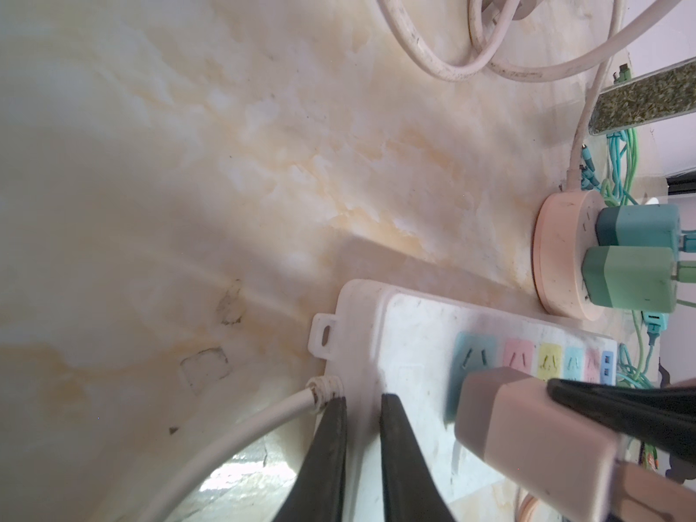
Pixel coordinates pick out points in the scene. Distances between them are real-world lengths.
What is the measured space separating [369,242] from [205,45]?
0.088m

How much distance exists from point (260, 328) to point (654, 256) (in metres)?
0.246

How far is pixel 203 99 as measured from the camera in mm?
92

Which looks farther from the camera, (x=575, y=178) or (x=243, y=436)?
(x=575, y=178)

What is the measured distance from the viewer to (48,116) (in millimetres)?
74

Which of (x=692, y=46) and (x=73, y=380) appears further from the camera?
(x=692, y=46)

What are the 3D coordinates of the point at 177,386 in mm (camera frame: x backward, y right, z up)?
(-92, -51, -35)

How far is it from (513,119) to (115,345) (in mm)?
249

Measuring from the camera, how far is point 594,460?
8.1cm

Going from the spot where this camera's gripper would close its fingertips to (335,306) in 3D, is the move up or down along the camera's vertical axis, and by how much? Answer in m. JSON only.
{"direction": "up", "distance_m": 0.030}

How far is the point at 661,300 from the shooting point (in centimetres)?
18.5

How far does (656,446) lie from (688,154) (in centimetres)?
85.6

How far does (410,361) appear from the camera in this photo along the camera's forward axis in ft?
0.343

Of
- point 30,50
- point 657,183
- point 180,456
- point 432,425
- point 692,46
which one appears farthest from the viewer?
point 657,183

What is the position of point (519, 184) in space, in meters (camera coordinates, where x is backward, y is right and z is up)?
(-0.211, 0.129, 0.054)

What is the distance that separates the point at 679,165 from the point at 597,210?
0.682 m

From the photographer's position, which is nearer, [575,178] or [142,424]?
[142,424]

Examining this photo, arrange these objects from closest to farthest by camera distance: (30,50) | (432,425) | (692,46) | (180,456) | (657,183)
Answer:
1. (30,50)
2. (180,456)
3. (432,425)
4. (692,46)
5. (657,183)

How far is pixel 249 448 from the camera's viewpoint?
0.105 metres

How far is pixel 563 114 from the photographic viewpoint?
0.258m

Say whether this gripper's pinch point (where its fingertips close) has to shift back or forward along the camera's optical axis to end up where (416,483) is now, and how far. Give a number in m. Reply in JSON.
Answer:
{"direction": "back", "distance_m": 0.034}

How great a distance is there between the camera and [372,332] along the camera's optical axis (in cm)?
9.8

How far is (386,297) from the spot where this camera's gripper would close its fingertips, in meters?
0.037

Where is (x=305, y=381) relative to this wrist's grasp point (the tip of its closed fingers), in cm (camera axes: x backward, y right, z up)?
(-2.0, -2.0, 0.3)

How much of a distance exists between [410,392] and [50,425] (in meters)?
0.100

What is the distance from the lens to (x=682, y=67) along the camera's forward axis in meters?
0.235

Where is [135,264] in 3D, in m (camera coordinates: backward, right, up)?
(-0.085, -0.059, -0.001)
